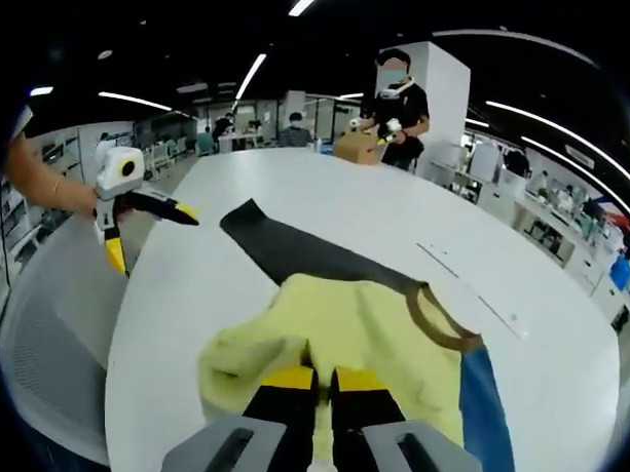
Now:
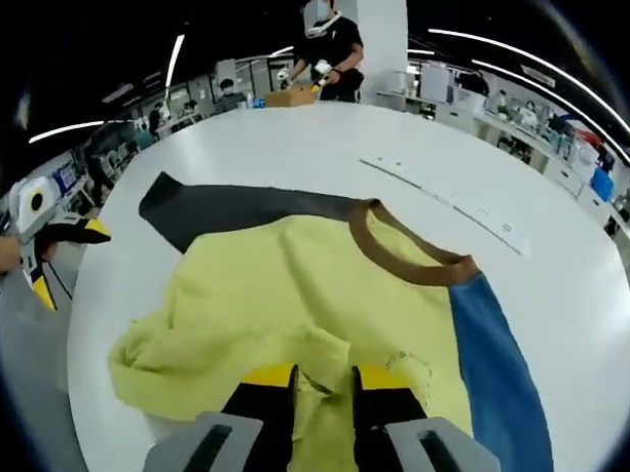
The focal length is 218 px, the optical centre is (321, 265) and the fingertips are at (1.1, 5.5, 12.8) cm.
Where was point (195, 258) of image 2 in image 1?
[291, 290]
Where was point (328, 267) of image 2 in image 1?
[390, 323]
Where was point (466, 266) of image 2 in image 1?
[476, 341]
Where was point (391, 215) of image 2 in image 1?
[434, 297]
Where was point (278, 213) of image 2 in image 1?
[356, 275]
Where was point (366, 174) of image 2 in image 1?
[418, 256]
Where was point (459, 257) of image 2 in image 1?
[473, 334]
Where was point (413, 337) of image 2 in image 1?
[435, 377]
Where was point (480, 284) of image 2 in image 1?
[482, 354]
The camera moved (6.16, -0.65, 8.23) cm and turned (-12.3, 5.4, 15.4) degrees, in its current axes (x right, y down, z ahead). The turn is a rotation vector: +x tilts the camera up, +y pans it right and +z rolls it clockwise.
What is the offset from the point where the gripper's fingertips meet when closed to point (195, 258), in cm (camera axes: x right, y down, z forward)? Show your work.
Same point in image 1: (291, 290)
Lens distortion: too large to triangulate
Depth by eye: about 19.0 cm
Right of the camera: about -12.4 cm
Down from the camera: about -0.7 cm
From the fingertips = (right, down, depth) - fingertips = (-12.4, -0.7, 19.0) - (1.1, 5.5, 12.8) = (-13.5, -6.2, 6.2) cm
Between the fingers? no
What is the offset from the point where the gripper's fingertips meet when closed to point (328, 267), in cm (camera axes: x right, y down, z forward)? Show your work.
Same point in image 1: (390, 323)
Lens distortion: too large to triangulate
Depth by eye: about 17.9 cm
Right of the camera = (x - centre x) * depth / focal length = (328 - 321) * 17.9 / 218 = 0.6 cm
Down from the camera = (y - centre y) * depth / focal length = (267 - 265) * 17.9 / 218 = 0.2 cm
From the fingertips = (right, down, depth) - fingertips = (0.6, 0.2, 17.9) - (1.1, 5.5, 12.8) = (-0.5, -5.3, 5.1) cm
Between the fingers? no
